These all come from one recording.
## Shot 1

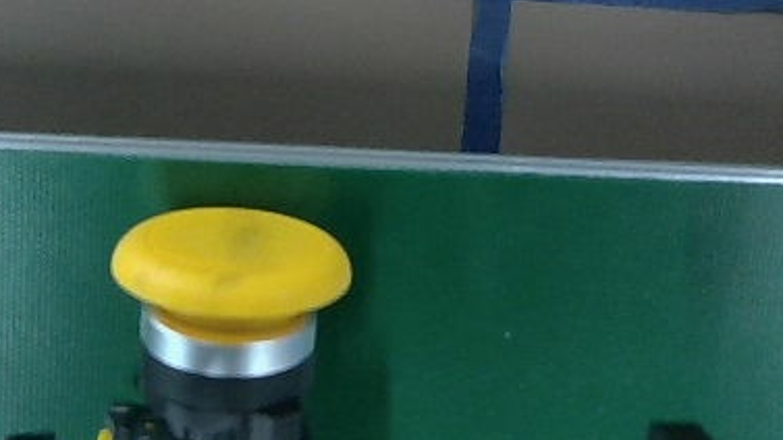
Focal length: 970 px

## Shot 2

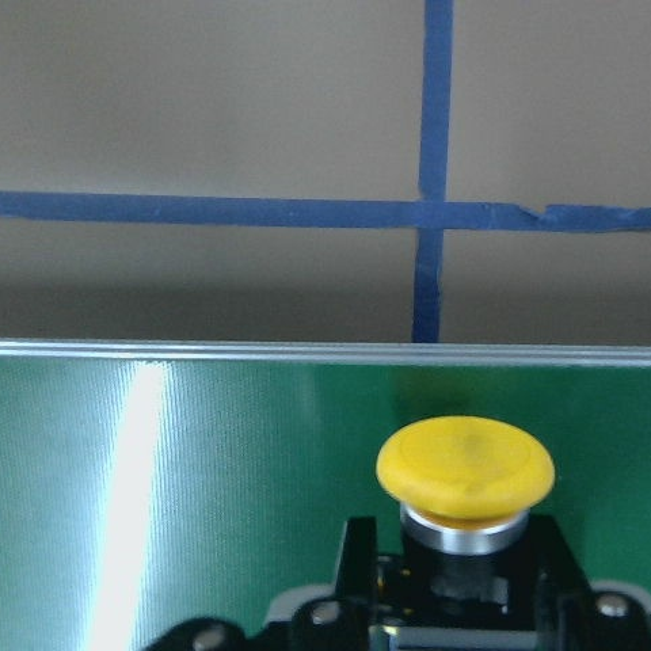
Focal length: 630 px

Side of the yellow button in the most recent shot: right.
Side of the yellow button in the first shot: left.
